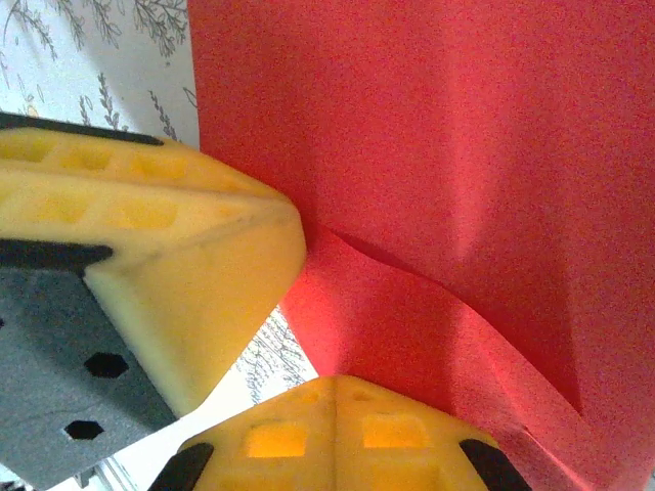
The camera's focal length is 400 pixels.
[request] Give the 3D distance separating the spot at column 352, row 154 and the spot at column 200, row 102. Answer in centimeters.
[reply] Somewhere around 4.6 centimeters.
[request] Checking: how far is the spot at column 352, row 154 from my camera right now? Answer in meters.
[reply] The spot at column 352, row 154 sits about 0.073 meters away.
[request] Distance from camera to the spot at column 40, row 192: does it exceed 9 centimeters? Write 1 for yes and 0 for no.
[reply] 0
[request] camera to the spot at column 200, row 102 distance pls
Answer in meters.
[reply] About 0.096 meters from the camera.
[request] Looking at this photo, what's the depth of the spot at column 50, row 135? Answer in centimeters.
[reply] Estimated at 8.0 centimeters.
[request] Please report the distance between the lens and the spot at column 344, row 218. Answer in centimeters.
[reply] The spot at column 344, row 218 sits about 7.8 centimeters away.
